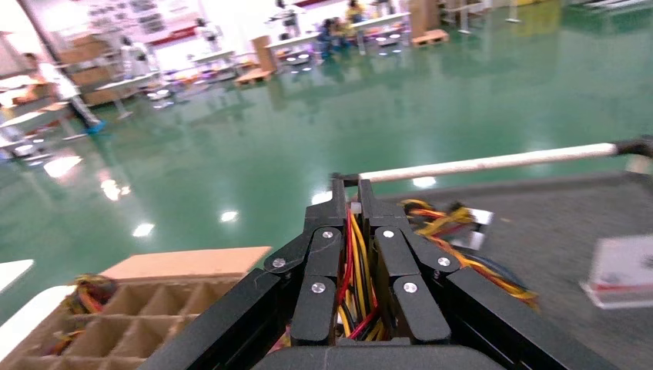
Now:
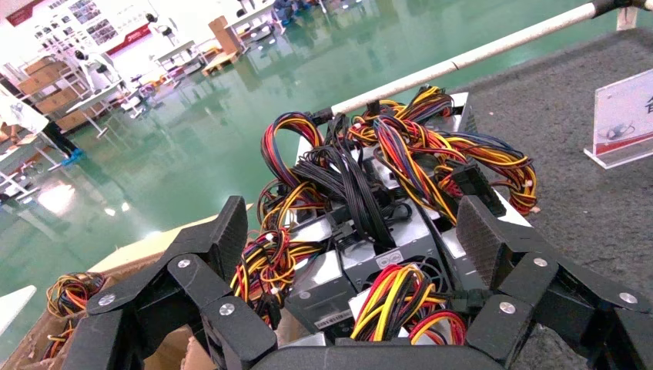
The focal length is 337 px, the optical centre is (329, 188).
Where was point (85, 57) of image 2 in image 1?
[130, 43]
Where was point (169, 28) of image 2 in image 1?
[214, 35]
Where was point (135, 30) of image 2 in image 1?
[182, 29]
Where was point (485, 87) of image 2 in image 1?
[503, 192]
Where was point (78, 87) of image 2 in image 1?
[113, 68]
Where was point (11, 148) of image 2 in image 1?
[39, 110]
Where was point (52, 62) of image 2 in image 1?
[98, 40]
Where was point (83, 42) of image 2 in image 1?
[131, 29]
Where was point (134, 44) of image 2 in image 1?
[178, 41]
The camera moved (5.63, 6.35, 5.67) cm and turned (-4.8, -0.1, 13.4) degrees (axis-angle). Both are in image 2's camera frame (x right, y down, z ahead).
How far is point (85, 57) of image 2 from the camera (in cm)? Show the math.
Match in image 1: (130, 43)
Lens distortion: small
With the camera's turn undone = (130, 43) rotated by (4.8, 0.1, -13.4) degrees = (91, 61)
Parallax in x = 91 - 85 = 6 px, too small to triangulate
Depth ≈ 713.8 cm
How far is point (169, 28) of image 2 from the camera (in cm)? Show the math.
Match in image 1: (214, 35)
Lens distortion: small
With the camera's turn undone = (214, 35) rotated by (4.8, 0.1, -13.4) degrees = (173, 33)
Parallax in y = 33 - 28 = 5 px, too small to triangulate
Depth ≈ 730.3 cm
